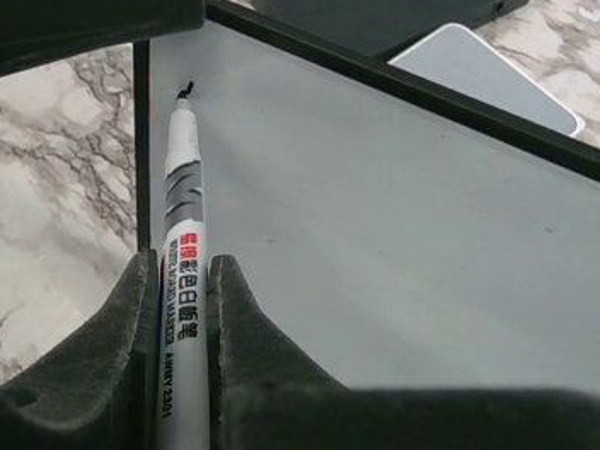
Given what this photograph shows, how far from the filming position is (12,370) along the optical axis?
34.5 centimetres

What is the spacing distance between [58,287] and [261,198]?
0.20 metres

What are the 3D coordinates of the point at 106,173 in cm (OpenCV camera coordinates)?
(-11.8, -3.2, 39.8)

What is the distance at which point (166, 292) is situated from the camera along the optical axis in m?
0.13

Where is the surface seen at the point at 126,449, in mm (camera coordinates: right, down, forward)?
(-20, 26, 78)

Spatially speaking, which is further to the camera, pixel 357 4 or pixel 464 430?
pixel 357 4

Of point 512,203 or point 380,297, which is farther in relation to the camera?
point 380,297

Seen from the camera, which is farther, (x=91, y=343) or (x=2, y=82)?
(x=2, y=82)

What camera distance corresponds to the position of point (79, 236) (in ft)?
1.25

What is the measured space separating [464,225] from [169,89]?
95 millimetres

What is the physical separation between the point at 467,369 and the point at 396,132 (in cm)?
8.7

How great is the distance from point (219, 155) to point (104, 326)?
0.12m

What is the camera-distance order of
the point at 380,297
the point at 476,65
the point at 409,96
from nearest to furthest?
the point at 409,96 < the point at 380,297 < the point at 476,65

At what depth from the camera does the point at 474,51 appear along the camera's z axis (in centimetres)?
41.2

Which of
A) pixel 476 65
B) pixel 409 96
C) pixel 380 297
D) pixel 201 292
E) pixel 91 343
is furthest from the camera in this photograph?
pixel 476 65

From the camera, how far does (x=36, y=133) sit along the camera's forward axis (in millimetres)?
410

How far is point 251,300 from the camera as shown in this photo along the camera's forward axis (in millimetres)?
118

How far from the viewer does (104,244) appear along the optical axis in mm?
377

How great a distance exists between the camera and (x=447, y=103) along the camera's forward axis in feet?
0.54

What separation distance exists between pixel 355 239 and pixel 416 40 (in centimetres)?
24.7

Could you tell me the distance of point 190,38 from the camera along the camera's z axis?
18.6 centimetres

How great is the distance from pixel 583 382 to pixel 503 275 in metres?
0.04

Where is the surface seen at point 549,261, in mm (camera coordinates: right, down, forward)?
(63, 9, 179)
